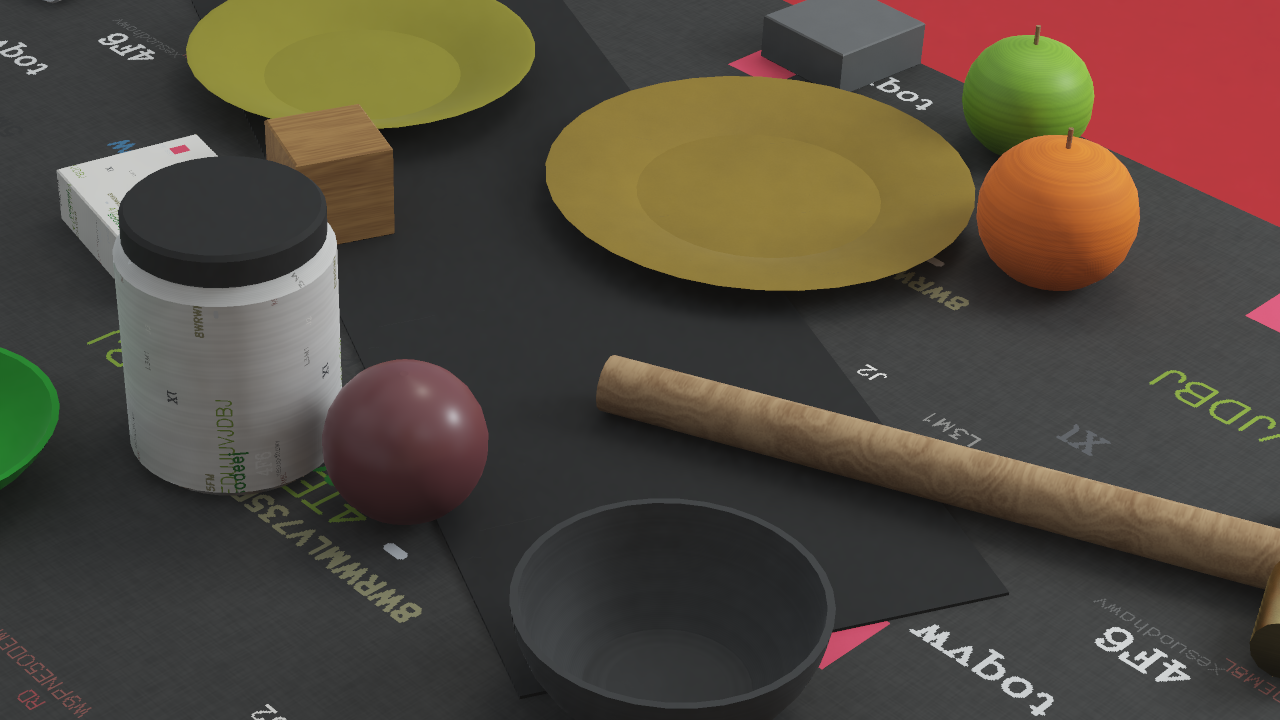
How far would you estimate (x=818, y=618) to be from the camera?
879 millimetres

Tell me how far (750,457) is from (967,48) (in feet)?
6.981

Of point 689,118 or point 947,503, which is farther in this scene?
point 689,118

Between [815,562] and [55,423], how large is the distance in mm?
320

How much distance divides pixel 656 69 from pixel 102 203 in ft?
1.113

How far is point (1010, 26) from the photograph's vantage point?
312.8 centimetres

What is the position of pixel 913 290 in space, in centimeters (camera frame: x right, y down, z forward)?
(13.0, -3.3, 114.1)

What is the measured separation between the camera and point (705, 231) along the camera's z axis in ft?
3.831

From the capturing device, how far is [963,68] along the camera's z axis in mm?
3022

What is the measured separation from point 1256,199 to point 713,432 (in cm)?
190.0

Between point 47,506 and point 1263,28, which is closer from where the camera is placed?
point 47,506

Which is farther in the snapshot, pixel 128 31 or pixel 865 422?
pixel 128 31

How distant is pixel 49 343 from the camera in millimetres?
1074

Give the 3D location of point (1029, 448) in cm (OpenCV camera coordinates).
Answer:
(16.9, 3.8, 103.8)

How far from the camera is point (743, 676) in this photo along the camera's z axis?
2.947 feet

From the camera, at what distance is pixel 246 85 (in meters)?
1.261

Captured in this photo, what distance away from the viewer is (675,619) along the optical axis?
920 mm
